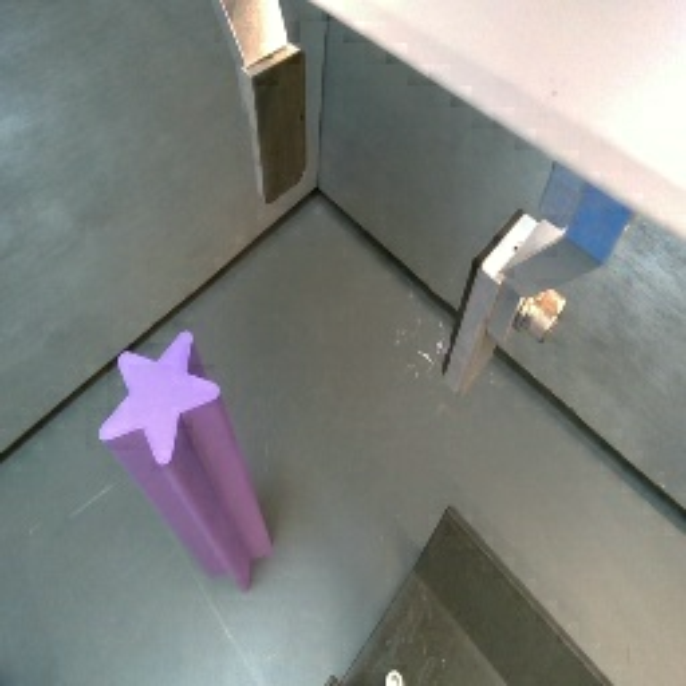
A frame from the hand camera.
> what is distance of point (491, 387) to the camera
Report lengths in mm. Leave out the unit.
331
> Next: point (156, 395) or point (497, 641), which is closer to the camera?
point (156, 395)
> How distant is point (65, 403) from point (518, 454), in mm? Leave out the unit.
349
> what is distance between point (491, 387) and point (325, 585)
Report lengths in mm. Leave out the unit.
170
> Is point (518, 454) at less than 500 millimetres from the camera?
Yes.
